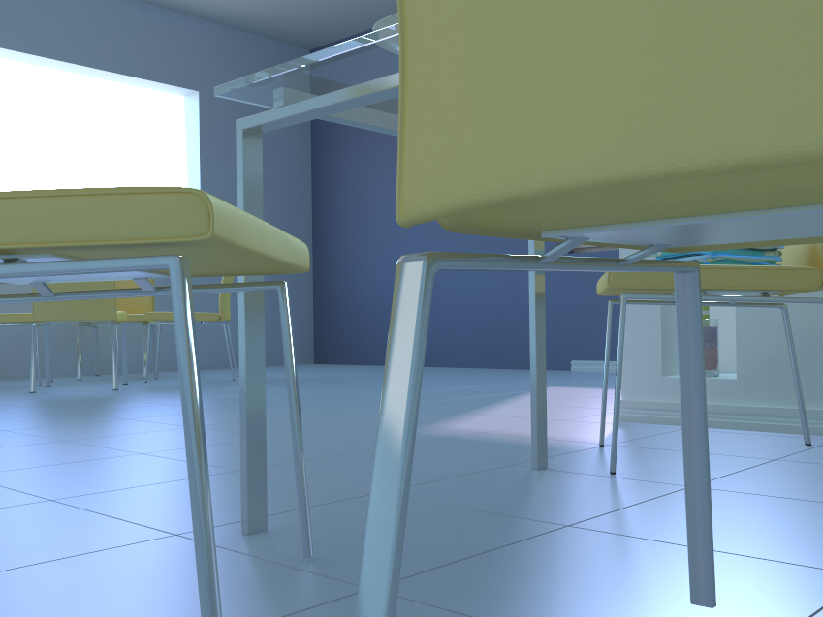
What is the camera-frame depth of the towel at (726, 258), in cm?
172.3
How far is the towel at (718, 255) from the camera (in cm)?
172.5
